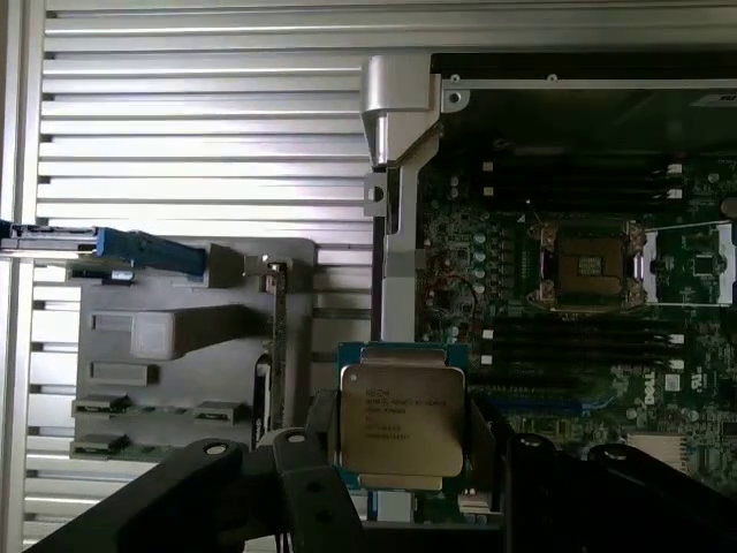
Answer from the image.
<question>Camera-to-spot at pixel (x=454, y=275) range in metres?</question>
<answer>Looks like 0.381 m.</answer>
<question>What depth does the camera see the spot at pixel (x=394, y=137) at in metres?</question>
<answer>Approximately 0.240 m.</answer>
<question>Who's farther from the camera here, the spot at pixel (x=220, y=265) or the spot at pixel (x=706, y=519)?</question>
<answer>The farther one is the spot at pixel (x=220, y=265).</answer>
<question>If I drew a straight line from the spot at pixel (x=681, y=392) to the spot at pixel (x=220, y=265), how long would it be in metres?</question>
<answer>About 0.398 m apart.</answer>
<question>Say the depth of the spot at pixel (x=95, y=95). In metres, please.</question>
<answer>It's roughly 0.430 m from the lens.</answer>
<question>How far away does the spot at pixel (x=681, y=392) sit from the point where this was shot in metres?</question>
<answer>Approximately 0.369 m.</answer>
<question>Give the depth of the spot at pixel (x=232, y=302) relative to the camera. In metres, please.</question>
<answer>That's 0.405 m.</answer>
